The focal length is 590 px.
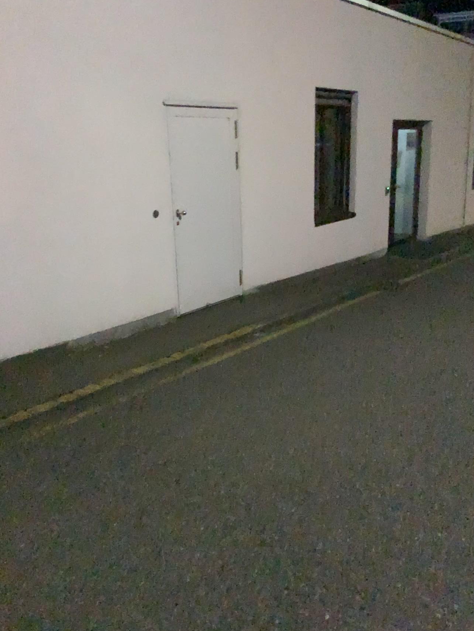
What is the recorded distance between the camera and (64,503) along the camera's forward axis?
2.84 meters

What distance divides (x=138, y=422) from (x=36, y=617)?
169 centimetres

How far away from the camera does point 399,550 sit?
2.41 metres

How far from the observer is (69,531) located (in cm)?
262

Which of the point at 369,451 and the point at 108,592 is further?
the point at 369,451

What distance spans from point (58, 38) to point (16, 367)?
257 centimetres

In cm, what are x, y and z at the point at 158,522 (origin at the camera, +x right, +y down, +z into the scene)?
(-35, 93, 265)

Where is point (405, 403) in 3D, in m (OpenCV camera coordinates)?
(1.10, 0.58, 3.88)

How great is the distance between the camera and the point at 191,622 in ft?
6.76

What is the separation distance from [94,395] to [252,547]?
2123 millimetres

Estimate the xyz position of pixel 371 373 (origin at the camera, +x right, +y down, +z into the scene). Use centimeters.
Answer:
(102, 44, 448)

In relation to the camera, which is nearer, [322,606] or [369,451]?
[322,606]

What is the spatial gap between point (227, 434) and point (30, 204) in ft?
7.69

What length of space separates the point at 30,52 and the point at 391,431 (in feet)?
12.0

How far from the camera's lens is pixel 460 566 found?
91.1 inches

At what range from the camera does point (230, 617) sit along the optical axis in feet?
6.83

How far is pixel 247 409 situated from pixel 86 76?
9.72 ft

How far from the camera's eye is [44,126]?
4420mm

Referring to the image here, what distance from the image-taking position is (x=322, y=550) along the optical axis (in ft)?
7.94

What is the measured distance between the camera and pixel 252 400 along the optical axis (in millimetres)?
4050
